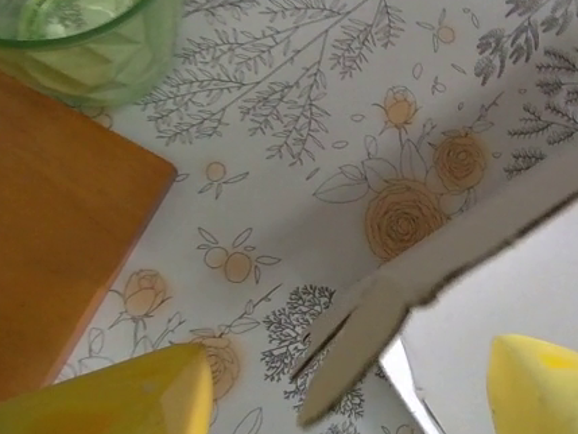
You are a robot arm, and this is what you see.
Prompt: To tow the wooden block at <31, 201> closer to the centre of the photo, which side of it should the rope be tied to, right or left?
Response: right

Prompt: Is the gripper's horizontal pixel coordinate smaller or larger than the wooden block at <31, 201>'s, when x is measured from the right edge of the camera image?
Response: smaller

